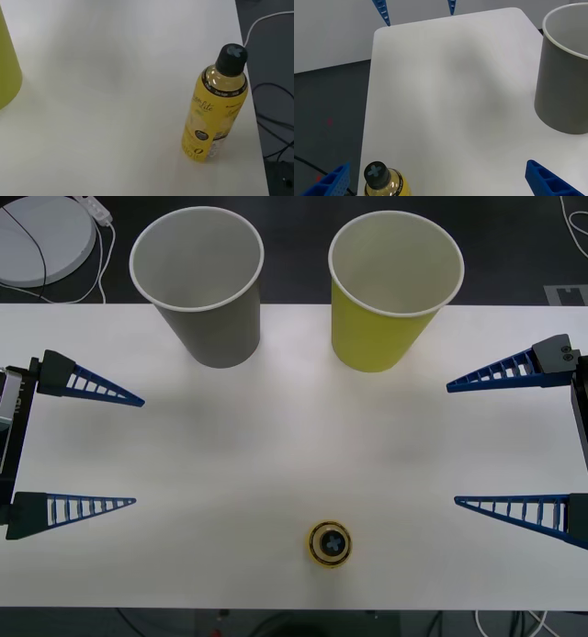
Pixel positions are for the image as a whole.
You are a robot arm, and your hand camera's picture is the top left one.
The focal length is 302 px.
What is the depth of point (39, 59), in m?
0.599
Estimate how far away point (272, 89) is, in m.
1.613
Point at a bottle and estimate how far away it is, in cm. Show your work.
Position in the image: (214, 106)
Edge pixels: (194, 91), (238, 112)
Apparent size = sqrt((238 - 194)^2 + (112 - 91)^2) = 49 px
Physical size: about 5.8 cm
Distance = focal length * physical size / apparent size = 302 * 5.8 / 49 = 35.7 cm
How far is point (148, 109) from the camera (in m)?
0.524
